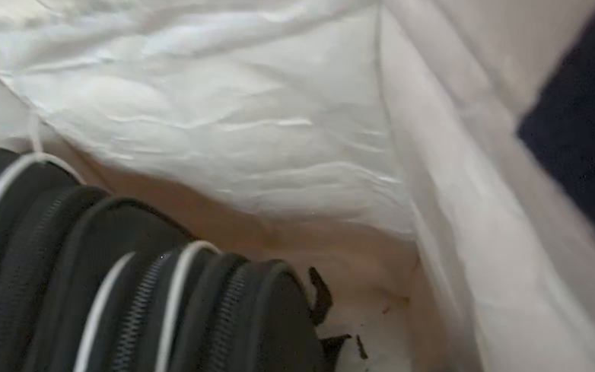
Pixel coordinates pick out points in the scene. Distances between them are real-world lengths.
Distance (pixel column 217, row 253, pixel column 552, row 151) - 11.1 cm
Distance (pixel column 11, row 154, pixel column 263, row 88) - 9.0 cm
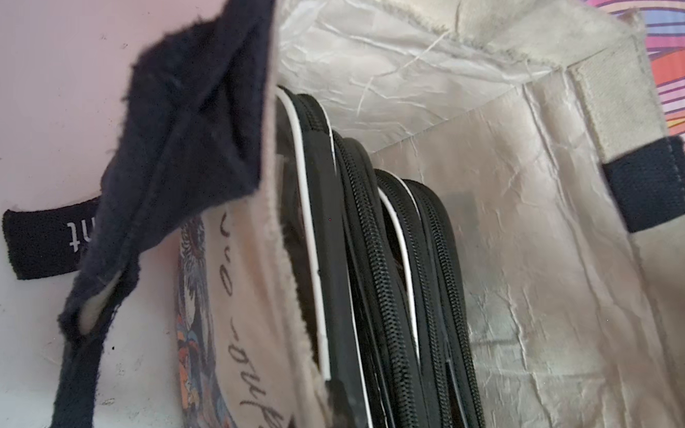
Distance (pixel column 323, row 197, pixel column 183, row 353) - 16.9 cm
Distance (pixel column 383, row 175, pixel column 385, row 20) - 6.3 cm
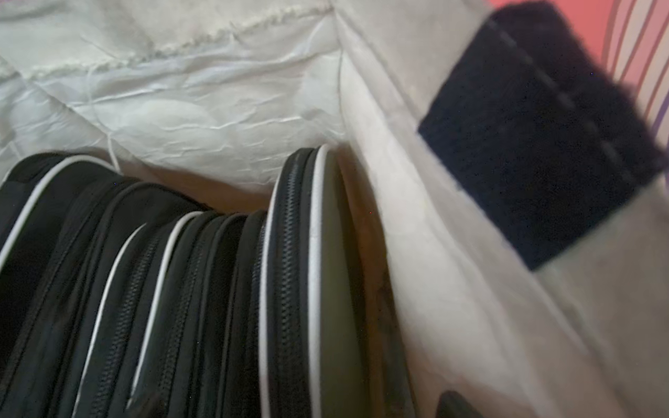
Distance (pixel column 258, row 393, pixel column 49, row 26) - 13.9 cm
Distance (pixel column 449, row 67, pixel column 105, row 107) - 14.8 cm
